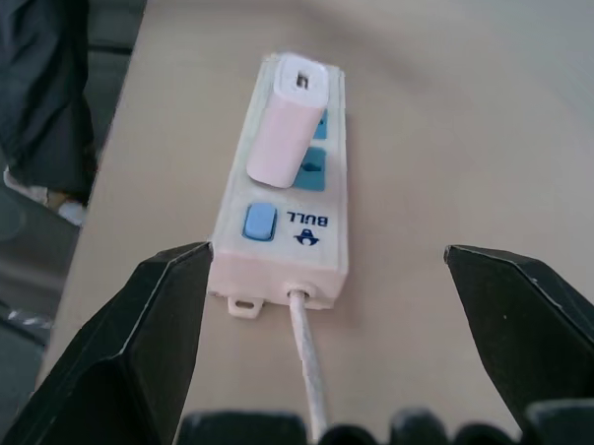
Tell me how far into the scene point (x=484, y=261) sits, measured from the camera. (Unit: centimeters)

That's 8.2 centimeters.

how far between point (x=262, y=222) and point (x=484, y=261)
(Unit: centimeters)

Close to 10.0 centimeters.

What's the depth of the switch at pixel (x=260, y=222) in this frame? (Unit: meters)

The switch at pixel (x=260, y=222) sits about 0.166 meters away.

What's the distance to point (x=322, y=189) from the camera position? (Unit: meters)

About 0.190 meters.

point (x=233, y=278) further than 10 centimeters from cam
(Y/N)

Y.

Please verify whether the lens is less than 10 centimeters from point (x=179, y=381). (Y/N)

Y.

